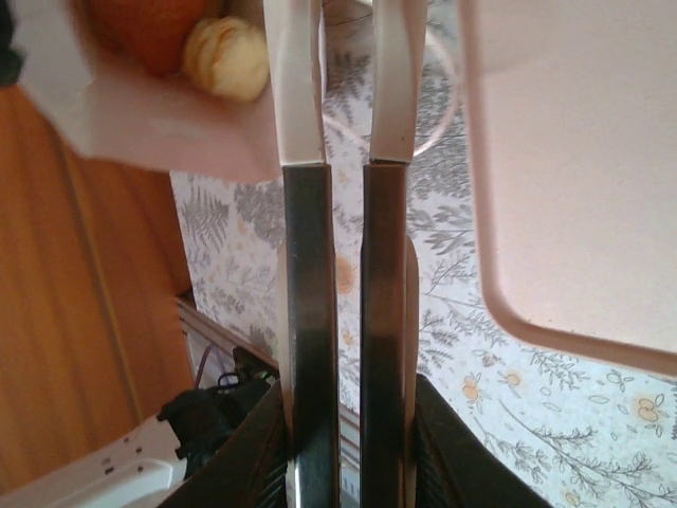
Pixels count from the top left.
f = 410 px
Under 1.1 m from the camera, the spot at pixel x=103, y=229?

yes

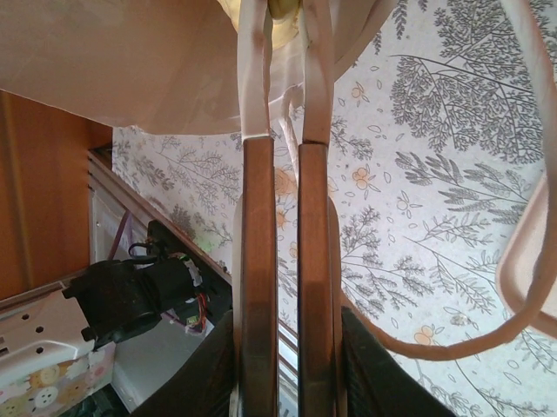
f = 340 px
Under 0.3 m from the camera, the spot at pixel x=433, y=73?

yes

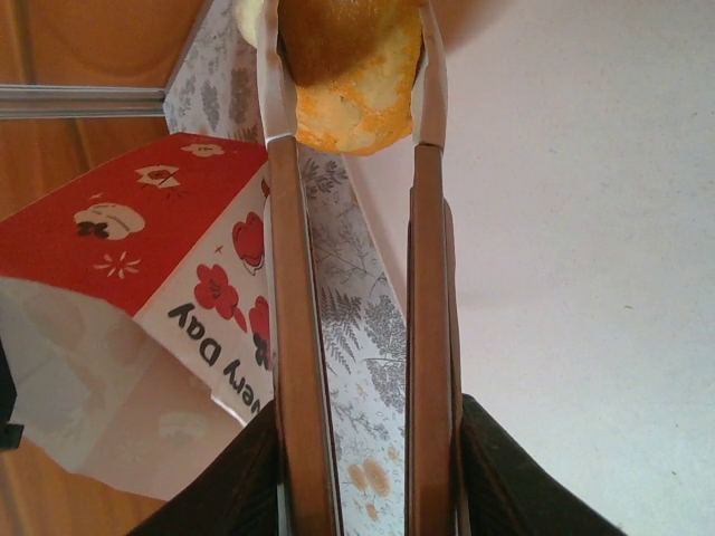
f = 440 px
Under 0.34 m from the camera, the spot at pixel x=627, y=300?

yes

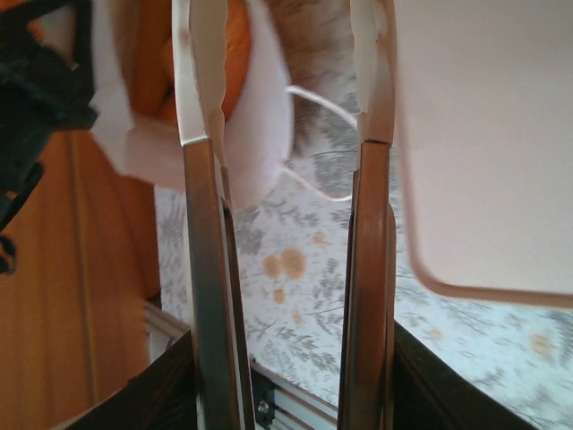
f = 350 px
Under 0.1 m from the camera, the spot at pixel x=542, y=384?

no

